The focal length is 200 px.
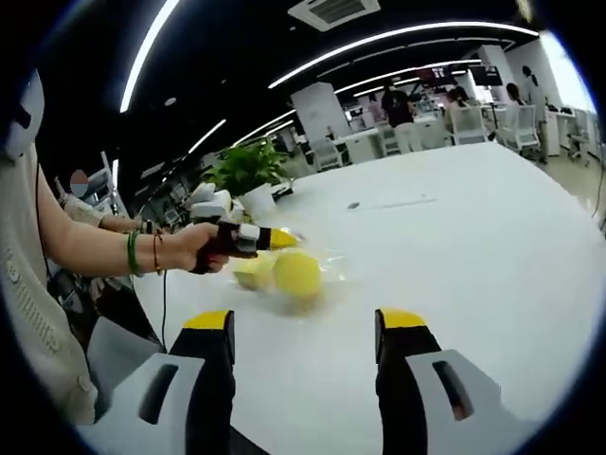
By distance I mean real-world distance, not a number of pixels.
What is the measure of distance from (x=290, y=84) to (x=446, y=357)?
20.313 ft

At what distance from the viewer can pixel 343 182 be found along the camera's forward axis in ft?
2.89

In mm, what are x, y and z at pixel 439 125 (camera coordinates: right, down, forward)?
(2037, -1486, 2237)

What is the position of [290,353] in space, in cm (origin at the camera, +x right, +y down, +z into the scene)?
(-2.0, 18.1, 23.8)

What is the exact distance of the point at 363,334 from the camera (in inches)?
8.92

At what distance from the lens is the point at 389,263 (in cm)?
32.4

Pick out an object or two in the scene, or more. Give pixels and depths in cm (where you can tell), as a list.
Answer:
- potted plant (248, 171): 78.7 cm
- small round cable port (352, 205)

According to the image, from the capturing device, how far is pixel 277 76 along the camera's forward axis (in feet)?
11.75

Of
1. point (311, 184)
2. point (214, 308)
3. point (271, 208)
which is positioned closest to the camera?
point (214, 308)

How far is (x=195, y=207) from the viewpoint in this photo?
301mm

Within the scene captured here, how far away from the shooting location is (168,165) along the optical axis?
16.363ft

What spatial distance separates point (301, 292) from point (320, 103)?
598.3 cm

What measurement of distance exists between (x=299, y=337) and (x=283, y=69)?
4672 millimetres

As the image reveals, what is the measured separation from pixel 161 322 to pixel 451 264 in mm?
683

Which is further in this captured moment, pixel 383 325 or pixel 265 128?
pixel 265 128

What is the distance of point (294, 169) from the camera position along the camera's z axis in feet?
15.97

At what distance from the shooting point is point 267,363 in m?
0.23

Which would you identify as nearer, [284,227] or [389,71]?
[284,227]
